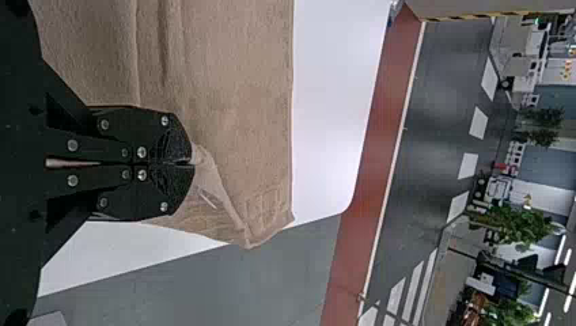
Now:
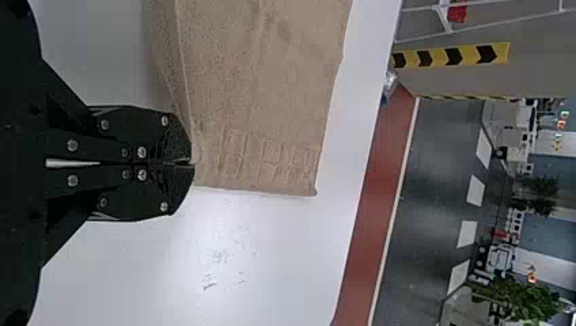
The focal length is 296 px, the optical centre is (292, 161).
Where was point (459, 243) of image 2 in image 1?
[460, 176]
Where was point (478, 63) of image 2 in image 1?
out of view
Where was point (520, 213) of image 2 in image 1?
[521, 146]
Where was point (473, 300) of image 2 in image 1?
[470, 228]
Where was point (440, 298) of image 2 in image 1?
[440, 226]
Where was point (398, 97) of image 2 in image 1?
[404, 20]
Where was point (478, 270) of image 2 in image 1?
[477, 201]
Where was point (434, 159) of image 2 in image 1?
[438, 89]
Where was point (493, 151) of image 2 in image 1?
[499, 82]
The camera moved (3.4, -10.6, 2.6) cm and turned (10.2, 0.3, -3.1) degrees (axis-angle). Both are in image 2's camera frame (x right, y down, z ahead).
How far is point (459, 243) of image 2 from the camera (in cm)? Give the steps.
Same point in image 1: (460, 176)
Lens distortion: small
Corrected for the turn = (460, 176) rotated by (-10.2, -0.3, 3.1) degrees = (460, 239)
Shift in y = 239 − 243 = -4 px, too small to triangulate
Depth ≈ 597.2 cm
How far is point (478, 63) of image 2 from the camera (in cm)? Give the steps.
Same point in image 1: out of view, so can't triangulate
Depth ≈ 191.3 cm
